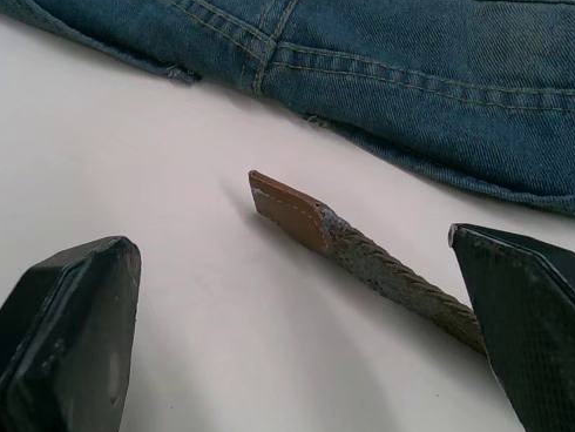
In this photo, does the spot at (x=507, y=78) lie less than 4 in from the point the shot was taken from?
No.
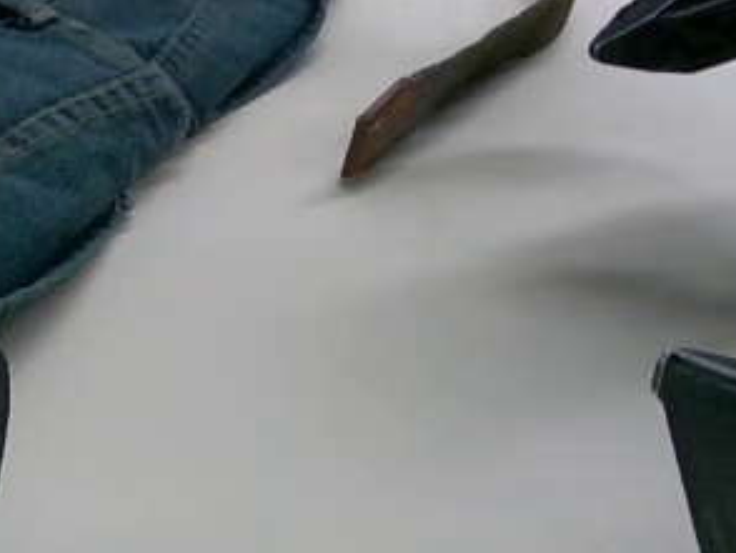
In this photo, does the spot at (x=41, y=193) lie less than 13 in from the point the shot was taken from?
Yes.
